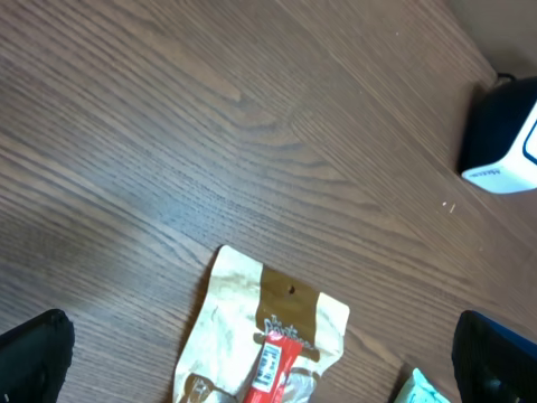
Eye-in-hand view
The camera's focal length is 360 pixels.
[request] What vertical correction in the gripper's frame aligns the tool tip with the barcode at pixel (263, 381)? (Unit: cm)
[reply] 16.5cm down
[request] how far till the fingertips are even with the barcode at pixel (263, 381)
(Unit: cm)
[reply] approx. 11.2cm
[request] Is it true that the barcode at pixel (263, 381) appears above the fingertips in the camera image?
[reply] no
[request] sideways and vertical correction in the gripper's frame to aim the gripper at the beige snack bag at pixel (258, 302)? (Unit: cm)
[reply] 0.1cm right, 12.5cm down
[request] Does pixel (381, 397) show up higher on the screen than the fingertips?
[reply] no
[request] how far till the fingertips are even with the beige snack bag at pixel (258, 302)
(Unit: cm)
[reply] approx. 15.1cm
